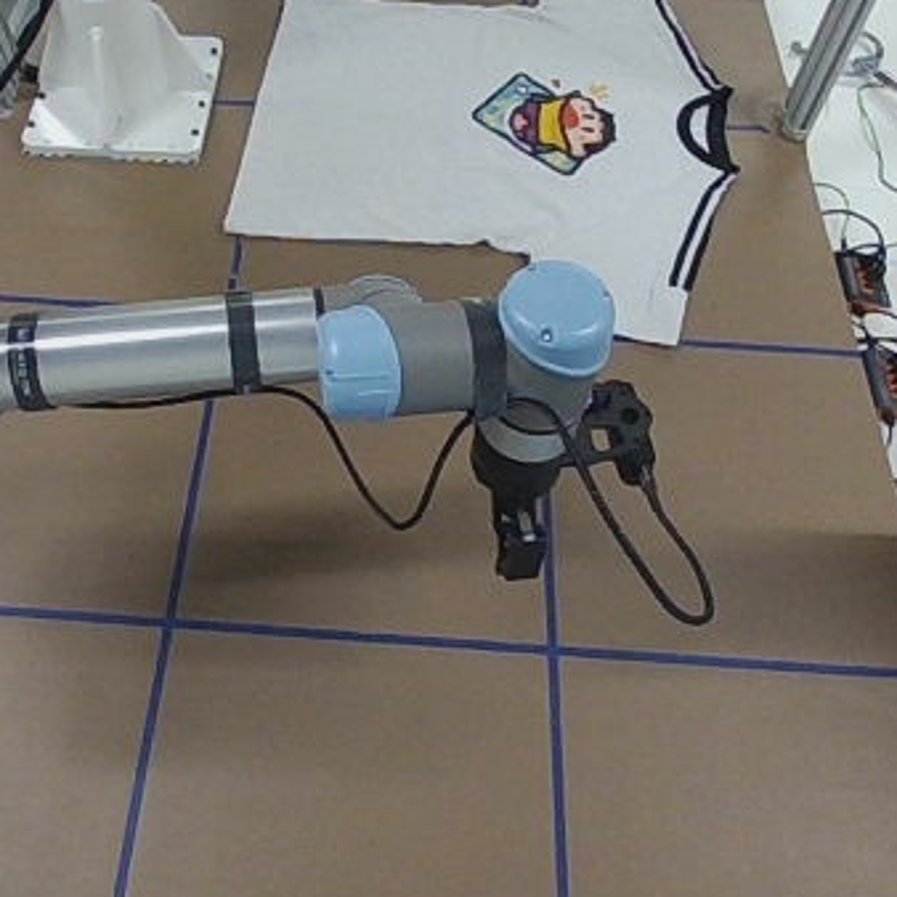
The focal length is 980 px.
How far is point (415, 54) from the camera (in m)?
1.555
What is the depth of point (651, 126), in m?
1.460
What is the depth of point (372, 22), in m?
1.603
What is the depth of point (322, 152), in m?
1.425
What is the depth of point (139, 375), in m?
0.743
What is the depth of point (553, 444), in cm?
71.3
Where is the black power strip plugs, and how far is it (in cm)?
(893, 372), 129.2 cm
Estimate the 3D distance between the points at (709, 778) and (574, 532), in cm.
27.3
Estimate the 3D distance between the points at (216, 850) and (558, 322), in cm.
61.2
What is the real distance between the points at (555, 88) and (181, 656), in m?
1.002
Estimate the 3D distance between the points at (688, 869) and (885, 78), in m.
1.378
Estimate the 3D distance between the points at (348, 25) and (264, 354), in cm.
99.4
